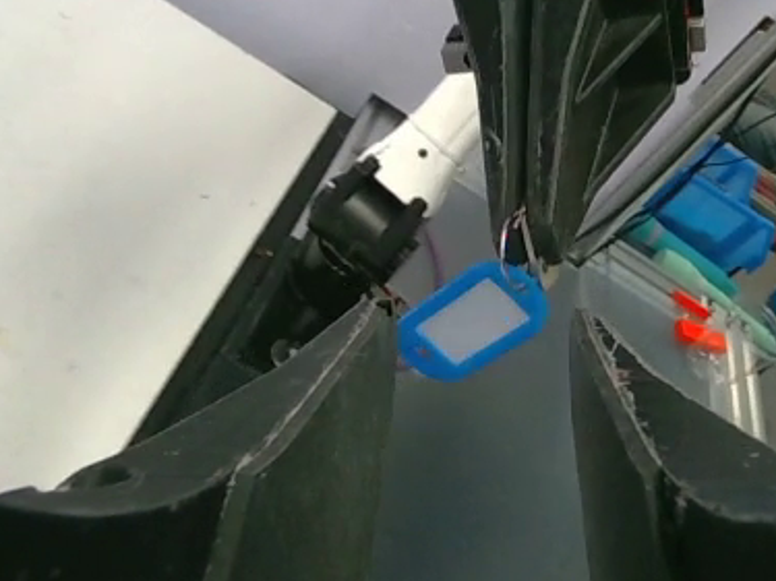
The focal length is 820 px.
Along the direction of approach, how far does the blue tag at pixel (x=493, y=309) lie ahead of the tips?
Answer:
around 2.2 centimetres
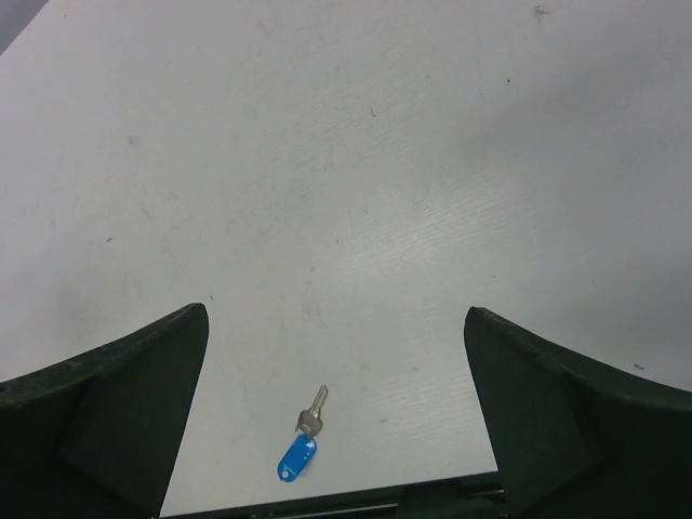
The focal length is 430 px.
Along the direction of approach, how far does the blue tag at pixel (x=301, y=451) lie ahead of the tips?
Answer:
around 3.8 centimetres
